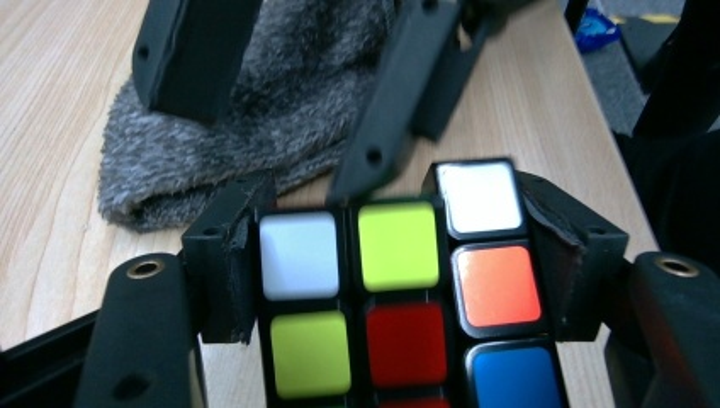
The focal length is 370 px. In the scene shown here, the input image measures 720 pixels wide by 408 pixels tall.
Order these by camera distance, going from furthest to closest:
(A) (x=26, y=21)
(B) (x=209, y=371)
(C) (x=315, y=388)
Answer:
(A) (x=26, y=21) → (B) (x=209, y=371) → (C) (x=315, y=388)

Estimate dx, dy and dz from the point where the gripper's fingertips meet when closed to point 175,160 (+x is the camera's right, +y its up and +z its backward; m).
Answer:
(-0.077, 0.022, -0.021)

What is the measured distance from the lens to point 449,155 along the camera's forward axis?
167 mm

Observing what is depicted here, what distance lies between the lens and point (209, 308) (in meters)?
0.065

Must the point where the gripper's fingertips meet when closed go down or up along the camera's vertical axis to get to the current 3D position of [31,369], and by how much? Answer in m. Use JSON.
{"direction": "down", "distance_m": 0.018}

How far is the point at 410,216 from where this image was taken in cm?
6.4

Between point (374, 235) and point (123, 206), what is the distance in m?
0.114

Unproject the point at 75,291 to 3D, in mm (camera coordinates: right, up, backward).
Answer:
(-111, -35, -143)

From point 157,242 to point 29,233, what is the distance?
5.9 cm

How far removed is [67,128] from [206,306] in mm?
185

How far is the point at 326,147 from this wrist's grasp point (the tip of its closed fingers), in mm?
55

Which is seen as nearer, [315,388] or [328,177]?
[315,388]

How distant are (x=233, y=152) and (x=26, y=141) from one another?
133 mm

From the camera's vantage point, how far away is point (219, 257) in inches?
2.38

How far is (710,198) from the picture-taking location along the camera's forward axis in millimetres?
186

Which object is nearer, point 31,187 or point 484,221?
point 484,221

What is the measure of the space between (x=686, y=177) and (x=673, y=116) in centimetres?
21.3

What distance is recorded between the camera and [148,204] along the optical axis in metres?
0.146

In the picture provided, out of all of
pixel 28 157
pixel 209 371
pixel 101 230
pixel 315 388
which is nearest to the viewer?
pixel 315 388

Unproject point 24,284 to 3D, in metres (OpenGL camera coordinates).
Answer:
(-0.133, -0.033, -0.146)

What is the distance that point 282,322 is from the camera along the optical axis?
6.3cm

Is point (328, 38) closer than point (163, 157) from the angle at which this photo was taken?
No

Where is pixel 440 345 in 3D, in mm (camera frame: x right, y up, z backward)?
(14, -24, -62)

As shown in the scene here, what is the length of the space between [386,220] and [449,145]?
0.383ft

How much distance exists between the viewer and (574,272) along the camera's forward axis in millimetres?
62

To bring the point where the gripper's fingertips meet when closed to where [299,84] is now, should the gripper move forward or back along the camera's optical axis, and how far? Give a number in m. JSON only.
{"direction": "forward", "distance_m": 0.043}

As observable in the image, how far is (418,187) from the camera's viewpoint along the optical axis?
0.159m
